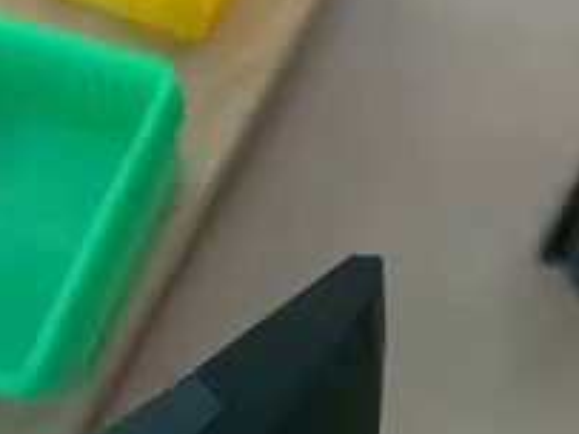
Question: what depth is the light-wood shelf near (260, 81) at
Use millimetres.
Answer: around 398 millimetres

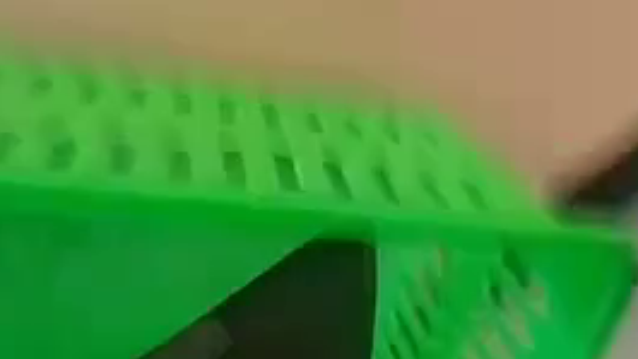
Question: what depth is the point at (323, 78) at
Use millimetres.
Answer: around 153 millimetres

